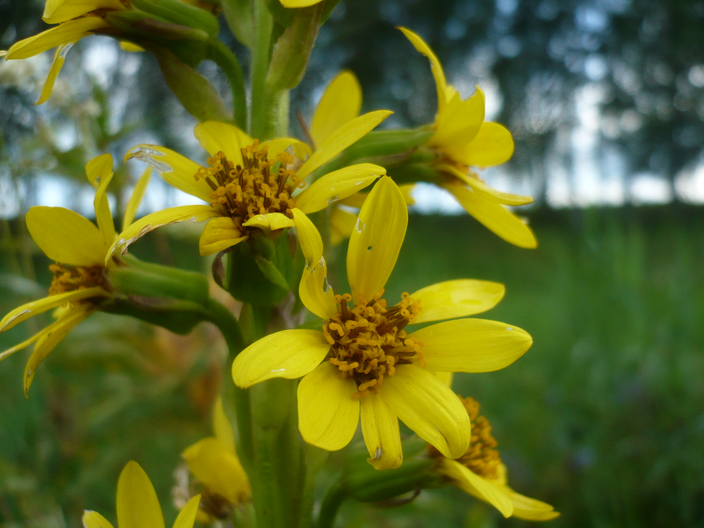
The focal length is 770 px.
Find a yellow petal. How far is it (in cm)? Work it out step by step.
Pixel: (377, 239)
Endpoints: (357, 301), (392, 180)
Span in the image = sqrt((392 - 357)^2 + (301 - 180)^2) = 126 px
Actual span ≈ 1.4 cm
Depth = focal length * actual span / span in the image = 770 * 1.4 / 126 = 8.6 cm
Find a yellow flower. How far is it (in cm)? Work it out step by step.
Pixel: (382, 345)
Endpoints: (296, 210), (450, 457)
Span in the image = sqrt((450 - 296)^2 + (457 - 210)^2) = 291 px
Actual span ≈ 3.3 cm
Depth = focal length * actual span / span in the image = 770 * 3.3 / 291 = 8.7 cm
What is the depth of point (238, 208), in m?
0.09
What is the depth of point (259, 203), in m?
0.09
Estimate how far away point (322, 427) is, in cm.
7.8
